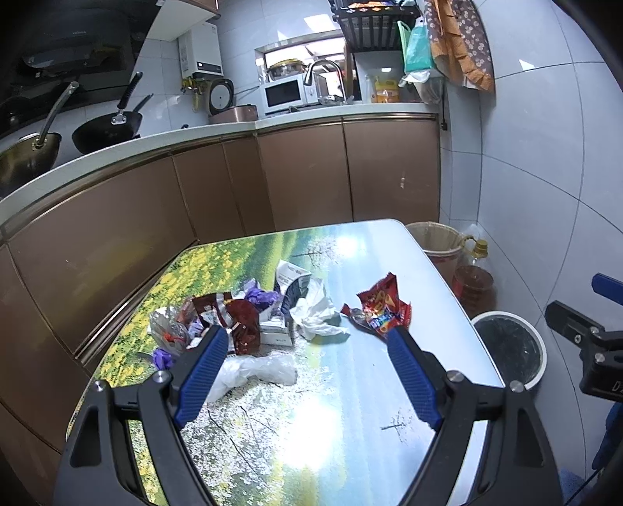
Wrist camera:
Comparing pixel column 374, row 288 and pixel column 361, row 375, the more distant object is pixel column 374, row 288.
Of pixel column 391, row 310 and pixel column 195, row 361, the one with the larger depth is pixel column 391, row 310.
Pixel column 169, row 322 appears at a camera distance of 24.0 centimeters.
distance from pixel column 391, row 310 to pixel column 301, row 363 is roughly 12.2 centimeters
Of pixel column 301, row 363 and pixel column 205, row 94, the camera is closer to pixel column 301, row 363.
